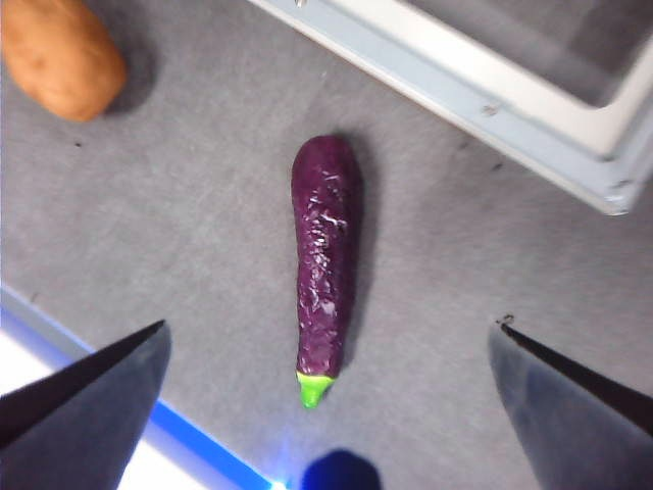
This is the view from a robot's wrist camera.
Prompt: Measuring distance in pixels from the image's bottom edge, which of the eggplant or the potato is farther?
Response: the potato

Prompt: Which way would a fan aimed from the eggplant at the potato push the air, left or right as seen by the camera?
Response: left

Prompt: Would pushing the potato to the left, as seen from the camera, move it toward the eggplant?
Response: no

Prompt: After applying np.flipud to the image, which would appear higher, the potato or the eggplant?
Response: the eggplant

